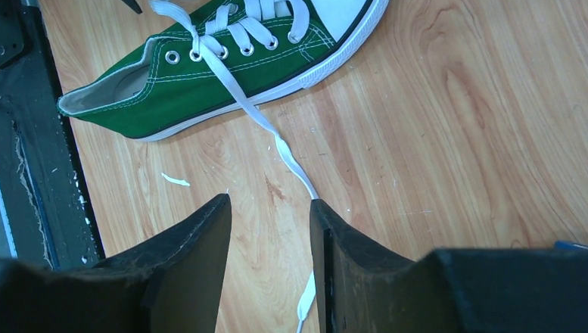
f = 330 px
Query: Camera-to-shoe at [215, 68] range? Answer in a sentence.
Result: It's about 22.2 centimeters away.
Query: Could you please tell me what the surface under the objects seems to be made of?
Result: Wood or wood-look material
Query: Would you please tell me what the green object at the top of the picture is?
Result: It is a green sneaker with white laces.
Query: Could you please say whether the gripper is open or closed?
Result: Open
